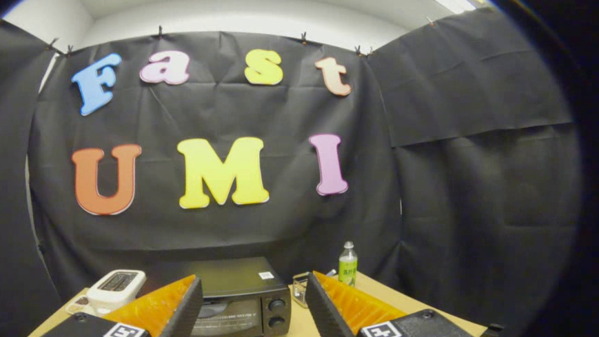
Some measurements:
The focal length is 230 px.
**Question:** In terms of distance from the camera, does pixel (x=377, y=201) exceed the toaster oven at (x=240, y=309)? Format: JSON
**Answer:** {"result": true}

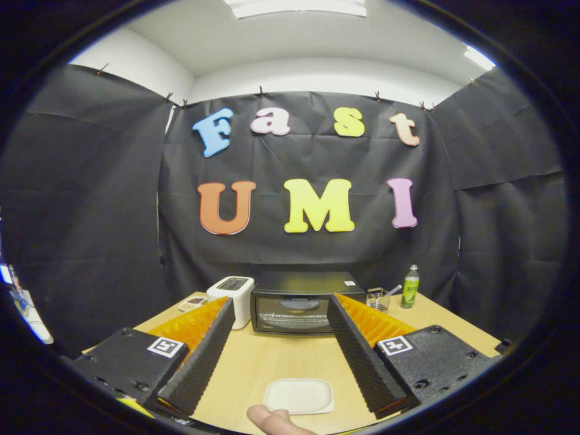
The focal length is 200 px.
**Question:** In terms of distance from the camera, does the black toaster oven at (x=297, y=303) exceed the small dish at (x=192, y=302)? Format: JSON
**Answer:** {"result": false}

